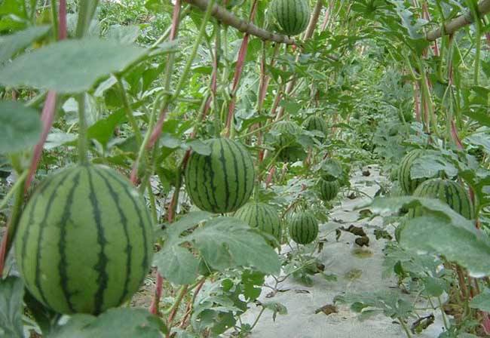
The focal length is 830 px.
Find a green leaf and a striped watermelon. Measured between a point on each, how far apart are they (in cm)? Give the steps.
Green leaf: at (234, 246), depth ~ 121.3 cm
Striped watermelon: at (84, 241), depth ~ 100.0 cm
Gap across the image ~ 17.9 cm
Depth gap = 121.3 - 100.0 = 21.3 cm
Straight-line distance = sqrt(gap across the image**2 + depth gap**2) = sqrt(17.9**2 + 21.3**2) = 27.8 cm
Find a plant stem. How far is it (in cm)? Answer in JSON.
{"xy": [82, 130], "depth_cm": 106.4}
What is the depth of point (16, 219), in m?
1.07
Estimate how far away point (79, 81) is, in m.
0.73
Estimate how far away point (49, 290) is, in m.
1.01
